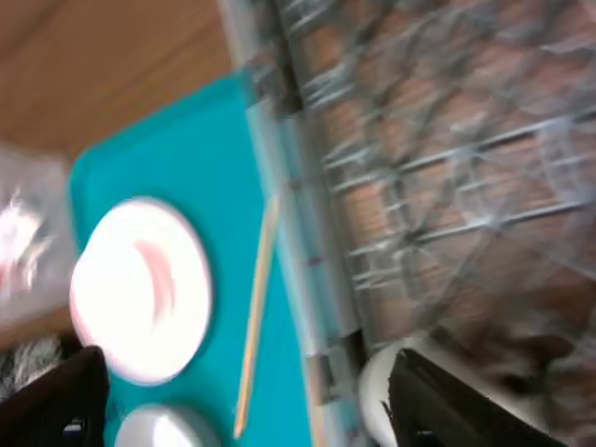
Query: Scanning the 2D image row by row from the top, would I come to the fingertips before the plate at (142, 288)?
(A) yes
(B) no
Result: B
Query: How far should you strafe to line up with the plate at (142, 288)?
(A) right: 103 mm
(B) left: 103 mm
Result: B
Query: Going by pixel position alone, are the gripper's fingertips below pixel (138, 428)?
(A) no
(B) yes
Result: A
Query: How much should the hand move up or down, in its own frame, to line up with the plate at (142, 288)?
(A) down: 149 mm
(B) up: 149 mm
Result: A
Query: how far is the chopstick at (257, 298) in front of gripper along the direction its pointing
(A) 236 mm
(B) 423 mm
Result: A
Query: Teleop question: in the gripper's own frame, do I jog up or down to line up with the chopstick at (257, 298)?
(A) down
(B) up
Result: A
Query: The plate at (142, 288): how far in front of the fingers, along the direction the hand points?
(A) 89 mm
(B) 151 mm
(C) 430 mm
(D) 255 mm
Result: D
